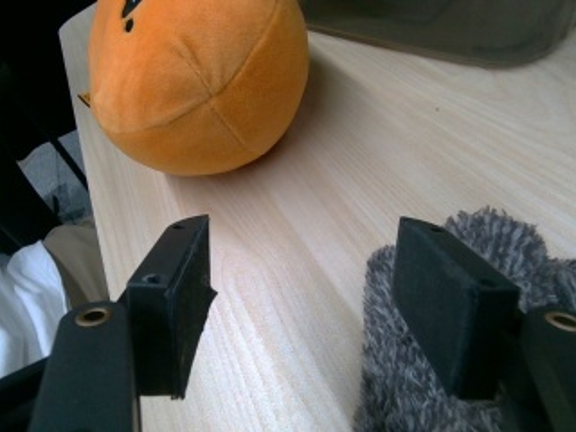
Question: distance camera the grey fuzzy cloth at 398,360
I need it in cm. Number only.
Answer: 13.0

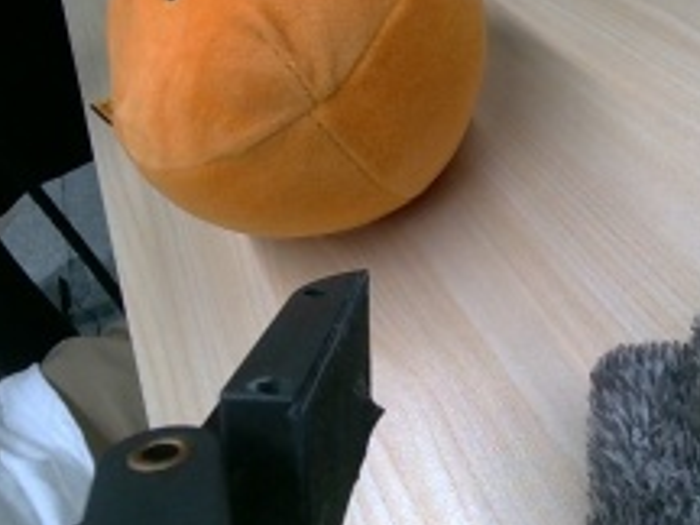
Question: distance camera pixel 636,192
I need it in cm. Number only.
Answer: 20.2

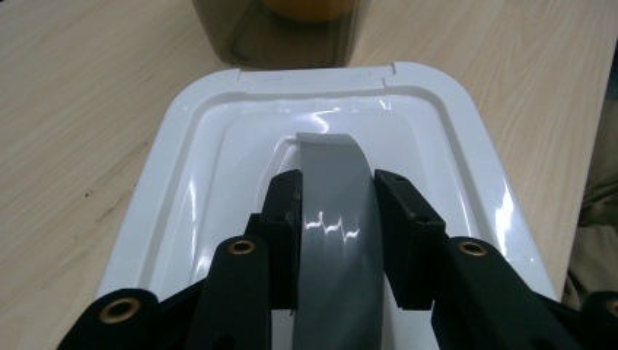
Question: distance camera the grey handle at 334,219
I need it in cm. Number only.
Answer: 8.7

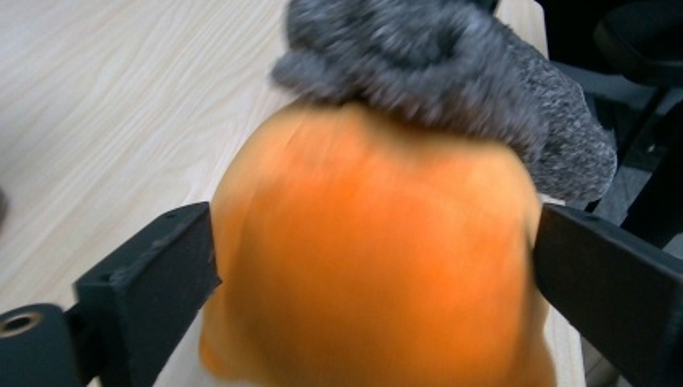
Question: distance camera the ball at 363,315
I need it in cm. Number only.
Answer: 8.4

